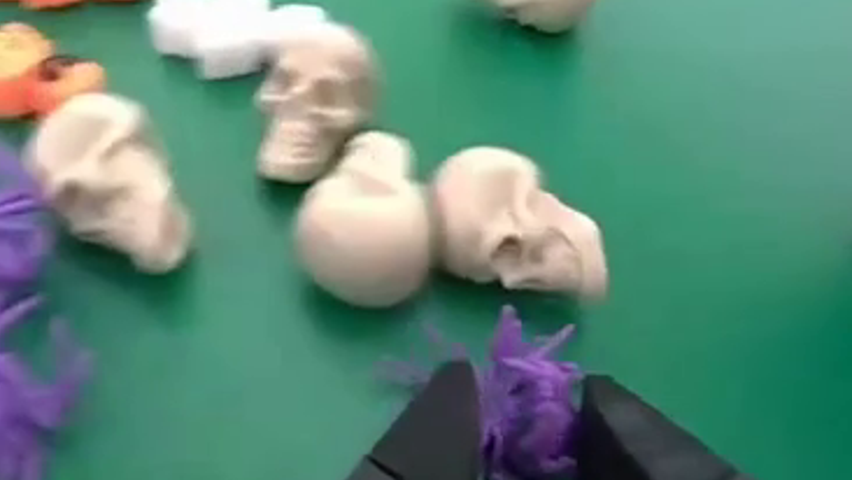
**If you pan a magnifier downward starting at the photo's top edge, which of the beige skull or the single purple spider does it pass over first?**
the beige skull

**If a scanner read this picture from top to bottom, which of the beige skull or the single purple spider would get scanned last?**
the single purple spider

